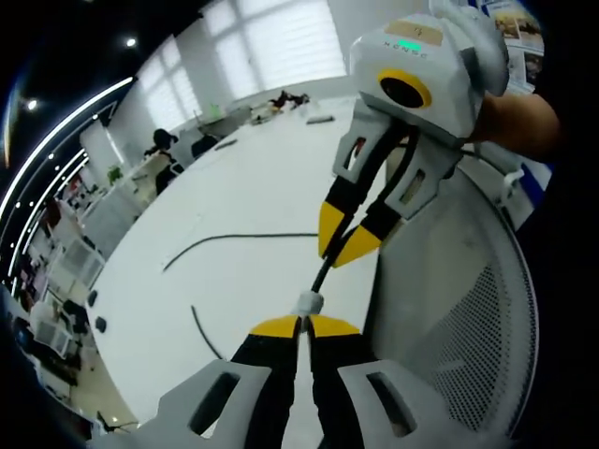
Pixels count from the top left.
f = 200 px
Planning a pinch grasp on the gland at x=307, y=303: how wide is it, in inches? around 0.6 in
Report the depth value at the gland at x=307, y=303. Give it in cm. around 11.5 cm
